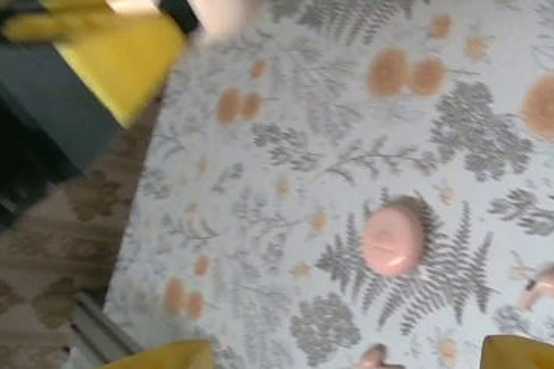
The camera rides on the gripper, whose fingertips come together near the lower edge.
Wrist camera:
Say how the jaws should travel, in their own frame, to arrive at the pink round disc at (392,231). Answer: right by 3.6 centimetres, down by 16.3 centimetres, forward by 27.7 centimetres
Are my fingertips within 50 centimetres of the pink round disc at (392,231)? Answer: yes
